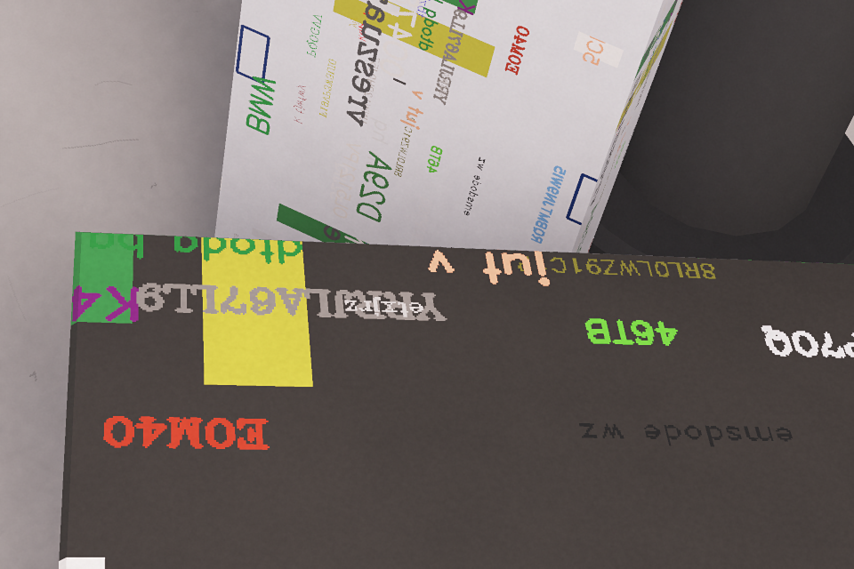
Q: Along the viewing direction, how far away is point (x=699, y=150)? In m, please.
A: 0.449 m.
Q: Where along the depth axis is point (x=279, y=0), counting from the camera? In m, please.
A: 0.347 m.
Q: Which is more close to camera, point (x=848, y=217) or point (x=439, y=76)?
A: Point (x=439, y=76).
